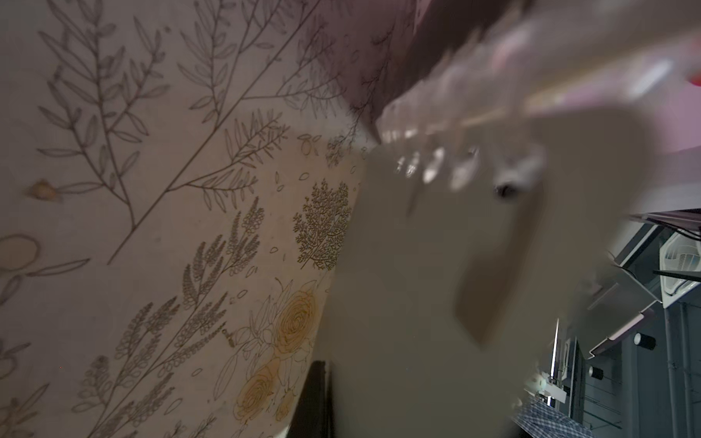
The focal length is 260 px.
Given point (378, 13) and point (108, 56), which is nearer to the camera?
point (108, 56)

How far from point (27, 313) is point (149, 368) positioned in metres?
0.039

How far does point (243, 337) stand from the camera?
0.120m

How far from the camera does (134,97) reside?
67 mm

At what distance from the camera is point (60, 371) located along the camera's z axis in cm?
6.5

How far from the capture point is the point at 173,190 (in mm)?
80

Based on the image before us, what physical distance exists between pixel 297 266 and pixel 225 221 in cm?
5.5

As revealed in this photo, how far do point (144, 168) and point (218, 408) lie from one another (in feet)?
0.344

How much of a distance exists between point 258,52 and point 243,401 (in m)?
0.150

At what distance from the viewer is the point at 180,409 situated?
98mm

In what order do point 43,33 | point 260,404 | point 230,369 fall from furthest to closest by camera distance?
point 260,404 > point 230,369 > point 43,33

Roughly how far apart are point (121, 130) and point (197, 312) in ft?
0.208

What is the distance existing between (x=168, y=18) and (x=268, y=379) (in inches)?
6.04

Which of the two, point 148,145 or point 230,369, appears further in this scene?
point 230,369

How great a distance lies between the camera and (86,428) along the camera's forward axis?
0.072 metres

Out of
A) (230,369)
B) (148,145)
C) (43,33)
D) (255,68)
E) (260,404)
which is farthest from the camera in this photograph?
(260,404)

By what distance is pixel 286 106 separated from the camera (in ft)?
0.371

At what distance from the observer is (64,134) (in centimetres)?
5.7

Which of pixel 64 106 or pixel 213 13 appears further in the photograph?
pixel 213 13

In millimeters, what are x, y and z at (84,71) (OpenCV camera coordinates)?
(-63, -33, 58)

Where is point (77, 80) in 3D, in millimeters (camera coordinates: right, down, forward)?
(-64, -31, 57)

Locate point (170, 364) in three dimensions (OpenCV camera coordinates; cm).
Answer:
(-6.6, 5.0, 9.1)

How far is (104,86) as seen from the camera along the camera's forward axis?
6.2 cm
